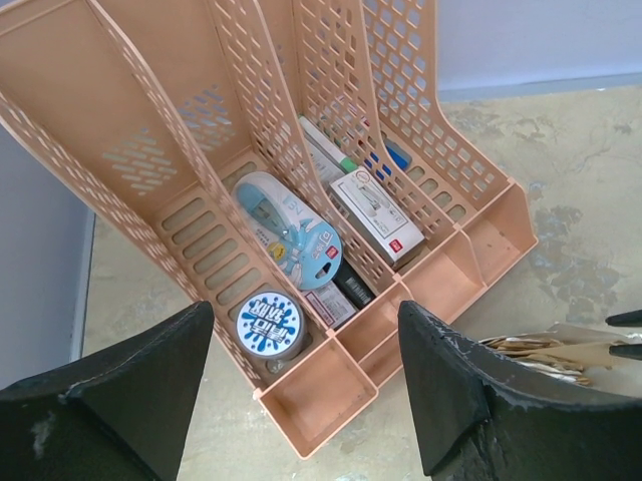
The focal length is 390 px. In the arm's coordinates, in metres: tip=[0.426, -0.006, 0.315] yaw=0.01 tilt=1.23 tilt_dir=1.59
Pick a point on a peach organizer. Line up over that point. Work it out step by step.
Peach organizer: at (312, 422)
Spot straight below the gripper: (322, 373)
Offset right in the image ≈ -0.010 m
Offset up in the image ≈ -0.048 m
Image right, in the arm's axes = (cos(yaw), sin(yaw)) = (cos(0.01), sin(0.01)) = (1.000, 0.010)
Image up, in the arm's axes = (-sin(yaw), cos(yaw)) = (-0.010, 1.000)
Move = offset right × image right + offset up × image up = -0.010 × (1.000, 0.010) + (-0.048) × (-0.010, 1.000) = (-0.010, -0.048) m
Goal = tip + move = (0.426, -0.006) + (-0.010, -0.048) = (0.416, -0.054) m
Distance to move = √((-0.010)² + (-0.048)²) = 0.049 m
Already lined up (within 0.02 m)? 0.049 ≥ 0.02, so no
